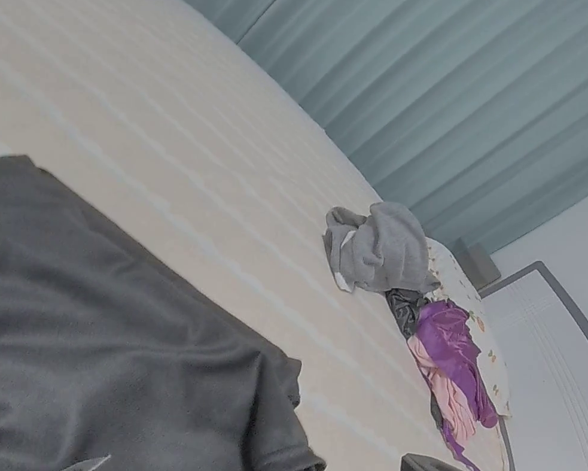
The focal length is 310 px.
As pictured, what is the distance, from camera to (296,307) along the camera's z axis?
330 millimetres

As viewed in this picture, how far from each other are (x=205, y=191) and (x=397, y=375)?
371 mm

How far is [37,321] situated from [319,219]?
18.43 inches

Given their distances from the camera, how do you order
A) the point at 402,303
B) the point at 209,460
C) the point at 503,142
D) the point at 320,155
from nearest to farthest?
1. the point at 209,460
2. the point at 402,303
3. the point at 320,155
4. the point at 503,142

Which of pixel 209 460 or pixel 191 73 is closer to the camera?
pixel 209 460

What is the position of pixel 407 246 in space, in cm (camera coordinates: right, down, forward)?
(19.1, 1.4, 52.2)

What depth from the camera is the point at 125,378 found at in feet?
0.437

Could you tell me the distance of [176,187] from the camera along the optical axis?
30.4cm

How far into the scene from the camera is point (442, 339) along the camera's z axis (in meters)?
0.518

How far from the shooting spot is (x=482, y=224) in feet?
5.285

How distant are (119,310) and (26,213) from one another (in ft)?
0.283

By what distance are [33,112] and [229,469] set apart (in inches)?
12.91

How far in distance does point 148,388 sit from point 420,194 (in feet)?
5.488

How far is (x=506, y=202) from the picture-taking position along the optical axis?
5.015 ft

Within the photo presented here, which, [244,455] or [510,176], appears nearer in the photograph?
[244,455]

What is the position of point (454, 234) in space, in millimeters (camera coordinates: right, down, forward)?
(890, -36, 1670)

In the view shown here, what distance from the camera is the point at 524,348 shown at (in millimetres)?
991

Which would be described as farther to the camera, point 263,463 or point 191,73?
point 191,73

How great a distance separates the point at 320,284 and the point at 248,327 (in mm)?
177

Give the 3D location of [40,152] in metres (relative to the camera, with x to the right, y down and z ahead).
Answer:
(-0.195, -0.077, 0.202)

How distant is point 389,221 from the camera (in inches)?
20.64

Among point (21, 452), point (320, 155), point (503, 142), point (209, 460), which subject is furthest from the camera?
point (503, 142)

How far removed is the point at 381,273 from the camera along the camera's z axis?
520 mm
